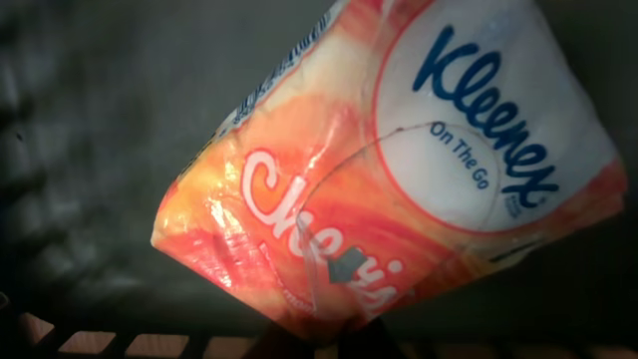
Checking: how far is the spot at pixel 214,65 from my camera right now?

approximately 14.2 cm

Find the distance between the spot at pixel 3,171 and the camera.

approximately 15.6 cm

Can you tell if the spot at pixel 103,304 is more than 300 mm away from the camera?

no

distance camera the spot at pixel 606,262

approximately 14.7 cm

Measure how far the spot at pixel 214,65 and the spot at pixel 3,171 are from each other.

approximately 11.8 cm

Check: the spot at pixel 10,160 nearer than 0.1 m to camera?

no

